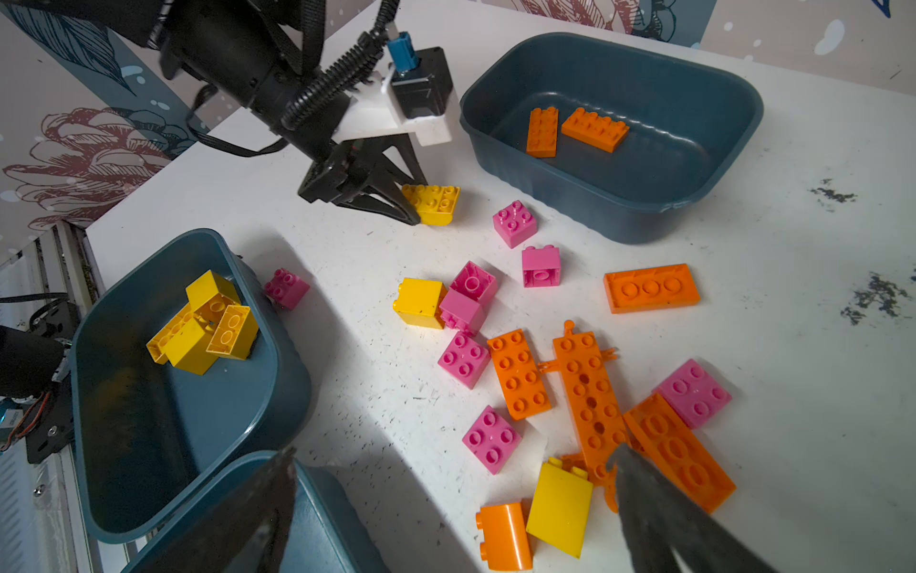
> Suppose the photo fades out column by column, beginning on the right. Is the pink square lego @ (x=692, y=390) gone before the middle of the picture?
yes
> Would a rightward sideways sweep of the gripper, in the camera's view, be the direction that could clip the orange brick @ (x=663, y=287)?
yes
